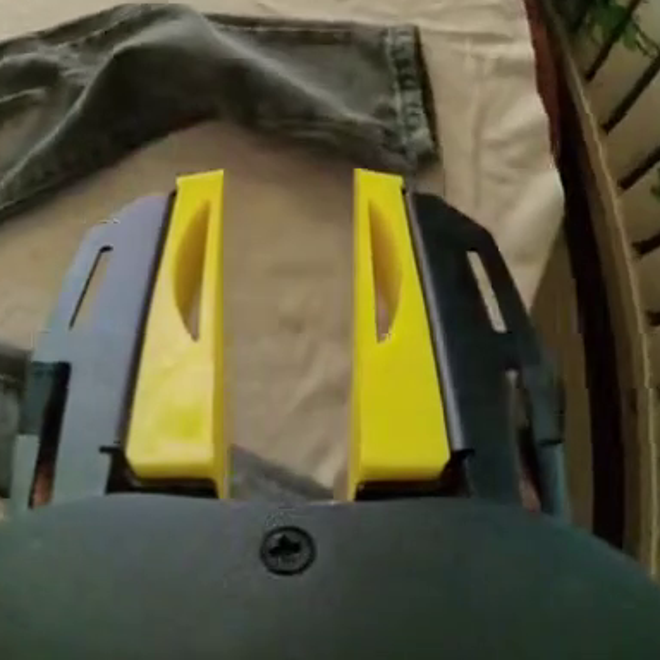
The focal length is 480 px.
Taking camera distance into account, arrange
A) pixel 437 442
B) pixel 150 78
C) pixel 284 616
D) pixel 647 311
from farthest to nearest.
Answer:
pixel 647 311, pixel 150 78, pixel 437 442, pixel 284 616

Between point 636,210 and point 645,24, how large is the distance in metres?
0.308

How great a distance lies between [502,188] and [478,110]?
68 millimetres

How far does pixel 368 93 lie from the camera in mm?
341

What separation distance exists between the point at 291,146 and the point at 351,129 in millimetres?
52

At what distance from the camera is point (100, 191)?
33.9cm

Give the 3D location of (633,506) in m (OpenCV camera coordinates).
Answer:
(0.551, 0.357, 0.796)

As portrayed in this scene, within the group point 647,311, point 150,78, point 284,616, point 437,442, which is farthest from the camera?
point 647,311

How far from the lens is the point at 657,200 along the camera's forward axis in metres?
0.660

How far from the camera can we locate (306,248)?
330mm

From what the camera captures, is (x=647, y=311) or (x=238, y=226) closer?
(x=238, y=226)

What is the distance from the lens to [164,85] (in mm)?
315

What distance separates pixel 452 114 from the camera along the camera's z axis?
1.122ft

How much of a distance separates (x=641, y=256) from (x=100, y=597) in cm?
89.4

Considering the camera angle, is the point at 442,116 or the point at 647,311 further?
the point at 647,311

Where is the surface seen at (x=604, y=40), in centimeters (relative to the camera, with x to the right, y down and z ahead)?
(52.7, -48.7, 69.9)

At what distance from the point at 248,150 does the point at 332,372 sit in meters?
0.175

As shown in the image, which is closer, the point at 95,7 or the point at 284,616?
the point at 284,616

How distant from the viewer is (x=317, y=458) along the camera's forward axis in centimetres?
31.1

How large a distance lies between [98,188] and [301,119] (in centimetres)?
17.2

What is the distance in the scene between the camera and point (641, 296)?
745mm

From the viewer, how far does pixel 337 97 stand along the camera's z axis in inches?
13.38

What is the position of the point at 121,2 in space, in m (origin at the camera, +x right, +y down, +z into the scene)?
(-0.209, -0.314, 0.369)
